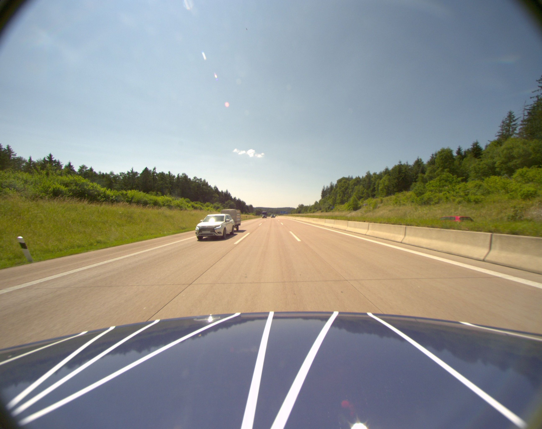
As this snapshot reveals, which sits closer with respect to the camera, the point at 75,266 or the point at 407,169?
the point at 75,266

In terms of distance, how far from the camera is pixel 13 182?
1659cm

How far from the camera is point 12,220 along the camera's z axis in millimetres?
10833

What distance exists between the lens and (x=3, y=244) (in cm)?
914

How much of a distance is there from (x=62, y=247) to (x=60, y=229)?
1999mm

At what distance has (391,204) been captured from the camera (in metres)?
58.1

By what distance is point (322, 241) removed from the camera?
1099 centimetres

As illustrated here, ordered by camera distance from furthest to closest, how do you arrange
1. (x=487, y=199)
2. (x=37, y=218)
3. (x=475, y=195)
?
(x=475, y=195) → (x=487, y=199) → (x=37, y=218)

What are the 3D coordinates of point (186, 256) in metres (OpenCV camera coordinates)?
(-3.54, 1.65, 7.88)

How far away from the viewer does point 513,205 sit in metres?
26.0

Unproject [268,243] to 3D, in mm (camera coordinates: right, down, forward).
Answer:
(-194, 1514, 10910)

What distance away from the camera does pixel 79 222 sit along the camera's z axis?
13966mm

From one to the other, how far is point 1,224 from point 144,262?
33.4 ft

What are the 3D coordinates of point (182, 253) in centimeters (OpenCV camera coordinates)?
(-411, 167, 876)

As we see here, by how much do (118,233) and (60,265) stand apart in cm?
851

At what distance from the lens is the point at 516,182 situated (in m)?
31.4

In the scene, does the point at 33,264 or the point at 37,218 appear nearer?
the point at 33,264

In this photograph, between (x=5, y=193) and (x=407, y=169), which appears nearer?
(x=5, y=193)

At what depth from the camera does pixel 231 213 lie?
17.8 metres

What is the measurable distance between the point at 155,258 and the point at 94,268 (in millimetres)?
1855

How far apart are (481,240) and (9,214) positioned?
73.5 ft

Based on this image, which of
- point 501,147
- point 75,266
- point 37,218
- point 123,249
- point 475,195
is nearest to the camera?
point 75,266

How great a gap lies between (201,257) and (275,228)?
1414 centimetres
